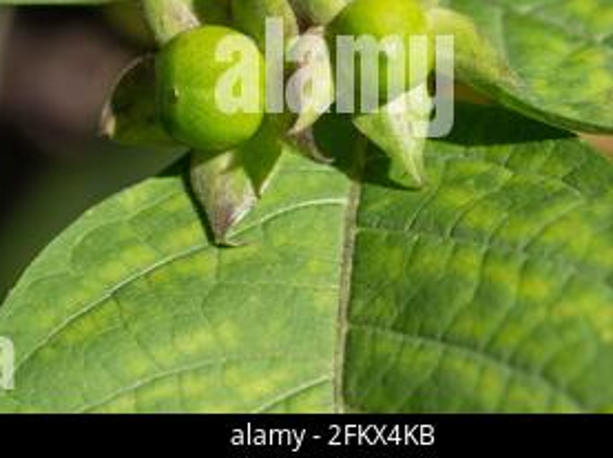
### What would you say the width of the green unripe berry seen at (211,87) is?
1.1 centimetres

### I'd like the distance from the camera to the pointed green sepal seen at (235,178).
22.6 centimetres

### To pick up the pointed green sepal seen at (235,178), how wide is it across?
0.8 centimetres

